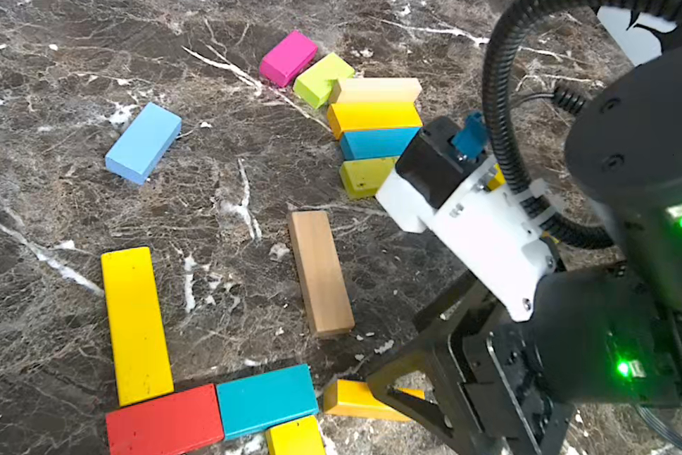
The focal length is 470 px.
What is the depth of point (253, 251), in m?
0.35
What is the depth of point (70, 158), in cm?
34.4
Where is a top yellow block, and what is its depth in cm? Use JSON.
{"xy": [351, 115], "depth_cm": 43.5}
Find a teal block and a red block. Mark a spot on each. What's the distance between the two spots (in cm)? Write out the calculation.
Teal block: pixel (267, 400), depth ≈ 29.0 cm
Red block: pixel (173, 423), depth ≈ 26.7 cm
Offset across the image ≈ 5.0 cm
Depth offset = 29.0 - 26.7 = 2.3 cm
Total distance = sqrt(offset across the image^2 + depth offset^2) = sqrt(5.0^2 + 2.3^2) = 5.5 cm
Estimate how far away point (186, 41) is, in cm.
43.6
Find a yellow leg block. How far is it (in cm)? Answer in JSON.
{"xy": [346, 400], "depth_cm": 29.1}
